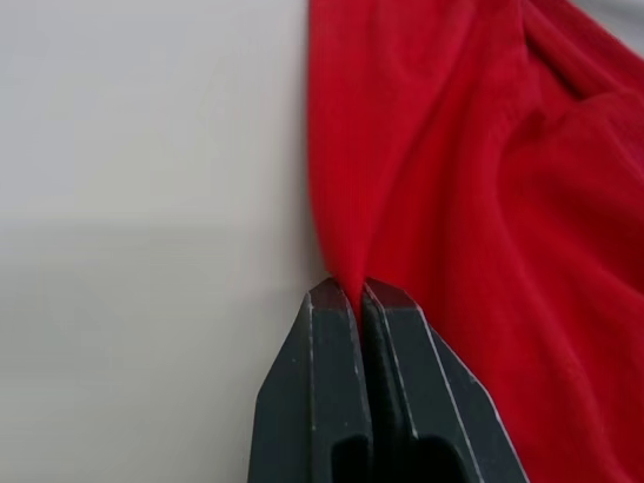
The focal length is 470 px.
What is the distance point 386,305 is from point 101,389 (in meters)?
0.057

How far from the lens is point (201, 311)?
0.099 m

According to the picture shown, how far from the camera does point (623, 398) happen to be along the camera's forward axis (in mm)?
96

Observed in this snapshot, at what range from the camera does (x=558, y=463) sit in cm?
8.1

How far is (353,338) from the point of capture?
0.068 meters

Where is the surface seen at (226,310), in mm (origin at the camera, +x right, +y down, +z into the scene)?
(-21, 15, 99)

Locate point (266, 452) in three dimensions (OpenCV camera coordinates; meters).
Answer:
(-0.007, 0.025, 0.055)

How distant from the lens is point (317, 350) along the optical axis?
0.215ft

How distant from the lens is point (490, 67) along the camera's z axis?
0.539ft

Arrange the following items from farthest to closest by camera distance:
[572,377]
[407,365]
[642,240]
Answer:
1. [642,240]
2. [572,377]
3. [407,365]

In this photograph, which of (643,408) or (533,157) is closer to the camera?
(643,408)

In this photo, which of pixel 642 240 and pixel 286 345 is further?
pixel 642 240

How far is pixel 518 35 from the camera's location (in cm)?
18.4

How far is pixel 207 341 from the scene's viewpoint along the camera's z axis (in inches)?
3.75

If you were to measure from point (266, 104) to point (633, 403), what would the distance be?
12.1 cm

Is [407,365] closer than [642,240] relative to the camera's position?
Yes

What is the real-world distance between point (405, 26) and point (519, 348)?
121mm

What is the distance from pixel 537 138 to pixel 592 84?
0.185 feet

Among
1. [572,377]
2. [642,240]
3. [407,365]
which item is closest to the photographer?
[407,365]

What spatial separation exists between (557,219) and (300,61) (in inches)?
3.92

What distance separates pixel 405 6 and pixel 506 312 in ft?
0.418

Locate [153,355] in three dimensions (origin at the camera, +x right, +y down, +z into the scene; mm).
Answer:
(-34, 23, 92)

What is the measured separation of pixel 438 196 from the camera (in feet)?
0.390
